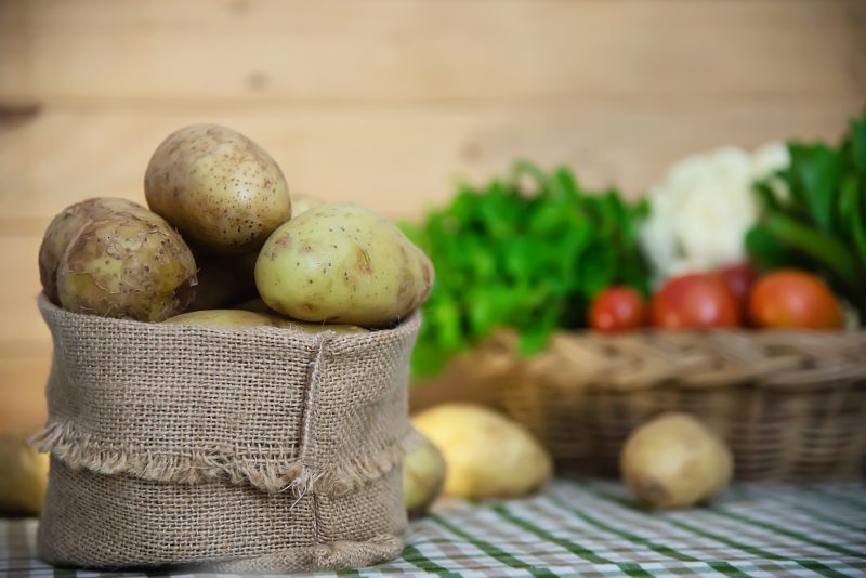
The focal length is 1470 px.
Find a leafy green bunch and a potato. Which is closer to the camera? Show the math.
Leafy green bunch: pixel (522, 260), depth ≈ 104.7 cm
Potato: pixel (342, 268), depth ≈ 69.1 cm
Depths: 69.1 < 104.7
Closer to the camera: potato
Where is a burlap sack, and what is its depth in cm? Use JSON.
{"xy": [224, 446], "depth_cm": 68.5}
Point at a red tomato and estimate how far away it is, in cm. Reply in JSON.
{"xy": [795, 302], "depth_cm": 95.6}
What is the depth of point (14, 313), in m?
1.147
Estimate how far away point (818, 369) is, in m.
0.930
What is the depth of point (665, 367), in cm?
95.0
